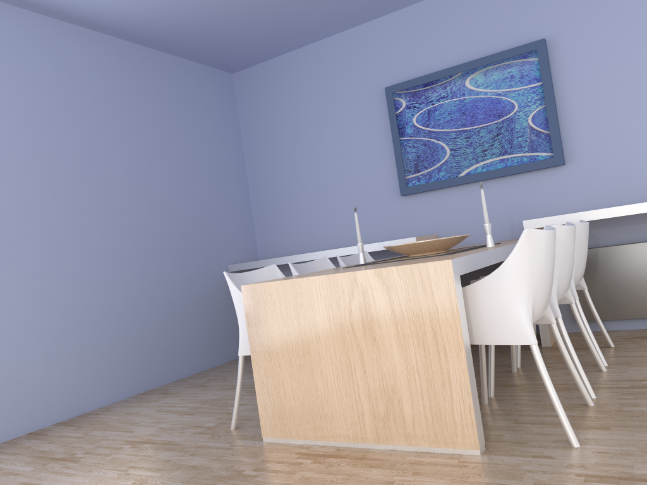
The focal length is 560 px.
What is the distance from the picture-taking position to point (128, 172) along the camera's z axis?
14.0 feet

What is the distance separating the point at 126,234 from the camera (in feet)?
13.6

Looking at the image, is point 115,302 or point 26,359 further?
point 115,302

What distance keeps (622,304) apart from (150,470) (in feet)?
10.3

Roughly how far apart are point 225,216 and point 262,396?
2.82m

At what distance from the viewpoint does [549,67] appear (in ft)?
12.9

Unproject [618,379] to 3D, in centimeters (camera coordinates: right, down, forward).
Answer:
(143, 66, 271)

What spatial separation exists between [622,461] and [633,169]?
255cm

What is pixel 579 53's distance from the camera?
3.90 meters

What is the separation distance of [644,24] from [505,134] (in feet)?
3.59

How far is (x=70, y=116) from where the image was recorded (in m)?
3.89

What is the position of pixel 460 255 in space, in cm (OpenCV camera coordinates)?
(57, 5, 233)

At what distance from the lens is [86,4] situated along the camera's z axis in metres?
3.76

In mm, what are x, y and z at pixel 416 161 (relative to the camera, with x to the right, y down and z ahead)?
(747, -646, 4491)

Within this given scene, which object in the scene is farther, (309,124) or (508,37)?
(309,124)

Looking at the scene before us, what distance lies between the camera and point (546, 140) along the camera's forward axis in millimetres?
3979

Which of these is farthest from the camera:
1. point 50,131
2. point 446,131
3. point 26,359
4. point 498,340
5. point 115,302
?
point 446,131

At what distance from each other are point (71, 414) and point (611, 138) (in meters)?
4.03

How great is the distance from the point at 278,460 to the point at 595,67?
3327mm

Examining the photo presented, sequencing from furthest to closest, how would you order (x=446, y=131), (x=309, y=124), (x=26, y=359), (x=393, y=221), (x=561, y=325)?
(x=309, y=124) → (x=393, y=221) → (x=446, y=131) → (x=26, y=359) → (x=561, y=325)

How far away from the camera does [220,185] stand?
5118 millimetres

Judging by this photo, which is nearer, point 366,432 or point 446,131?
point 366,432

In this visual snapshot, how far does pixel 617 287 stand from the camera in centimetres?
378
